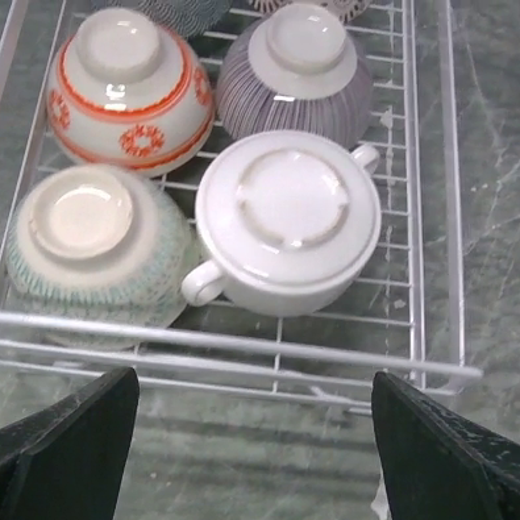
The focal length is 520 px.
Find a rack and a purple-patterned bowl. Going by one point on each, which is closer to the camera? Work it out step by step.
Rack: pixel (225, 341), depth: about 26.7 cm
Purple-patterned bowl: pixel (295, 73), depth: about 31.2 cm
Depths: 26.7 < 31.2
Answer: rack
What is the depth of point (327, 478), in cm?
33.6
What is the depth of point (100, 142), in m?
0.31
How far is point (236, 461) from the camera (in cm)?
33.5
